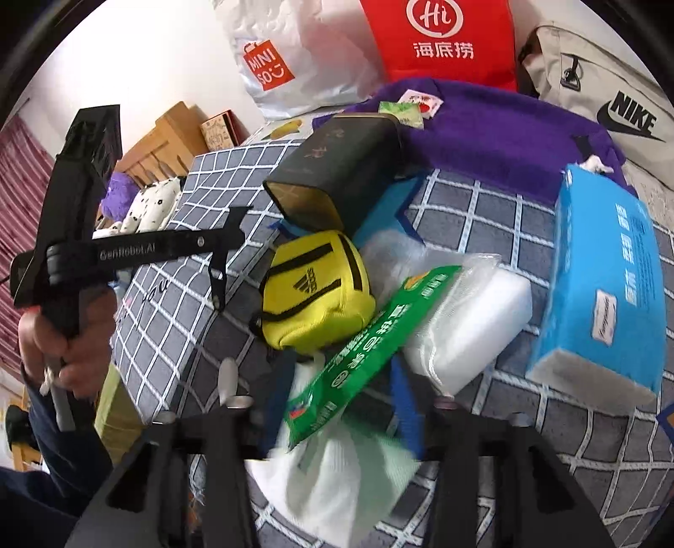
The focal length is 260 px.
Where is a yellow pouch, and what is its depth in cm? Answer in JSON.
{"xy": [316, 299], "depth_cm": 15.7}
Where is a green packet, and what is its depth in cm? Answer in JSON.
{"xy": [345, 375], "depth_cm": 12.2}
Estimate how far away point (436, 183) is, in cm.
21.9
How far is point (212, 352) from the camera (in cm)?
19.2
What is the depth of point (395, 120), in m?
0.205
